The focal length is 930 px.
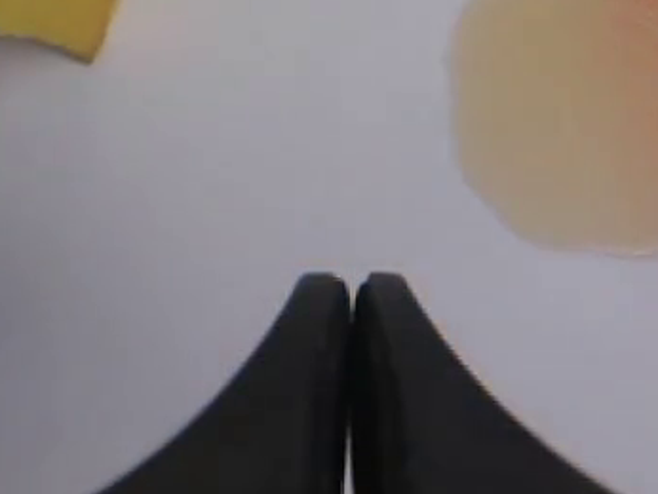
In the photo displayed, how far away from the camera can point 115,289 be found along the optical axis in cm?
29.1

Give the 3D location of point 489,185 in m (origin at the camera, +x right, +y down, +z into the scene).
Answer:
(0.046, -0.018, 0.266)

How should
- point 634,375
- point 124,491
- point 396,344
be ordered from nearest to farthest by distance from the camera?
point 124,491 < point 396,344 < point 634,375

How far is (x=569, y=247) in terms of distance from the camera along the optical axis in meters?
0.265

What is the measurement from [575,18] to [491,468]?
0.207 metres

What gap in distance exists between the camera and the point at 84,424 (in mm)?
298

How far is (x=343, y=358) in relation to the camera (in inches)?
3.89

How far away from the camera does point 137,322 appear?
290 mm

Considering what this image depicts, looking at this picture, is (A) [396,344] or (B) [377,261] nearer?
(A) [396,344]

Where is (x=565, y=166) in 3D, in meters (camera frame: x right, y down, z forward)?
(0.067, -0.023, 0.262)

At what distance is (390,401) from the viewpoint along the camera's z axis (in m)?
0.087

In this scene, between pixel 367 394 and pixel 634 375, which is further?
pixel 634 375

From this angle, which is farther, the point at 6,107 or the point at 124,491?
the point at 6,107

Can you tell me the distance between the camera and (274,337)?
0.325ft

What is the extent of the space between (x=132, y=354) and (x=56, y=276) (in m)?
0.034

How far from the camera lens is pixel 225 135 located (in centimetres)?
27.8

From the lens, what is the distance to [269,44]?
0.273 meters

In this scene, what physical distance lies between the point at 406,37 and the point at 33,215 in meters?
0.127

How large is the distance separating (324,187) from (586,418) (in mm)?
98

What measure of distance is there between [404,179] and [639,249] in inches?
2.67

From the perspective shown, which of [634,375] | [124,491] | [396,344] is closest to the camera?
[124,491]

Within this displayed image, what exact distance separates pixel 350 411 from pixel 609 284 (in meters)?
0.173

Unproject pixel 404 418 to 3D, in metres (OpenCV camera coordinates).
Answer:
(0.006, 0.015, 0.084)
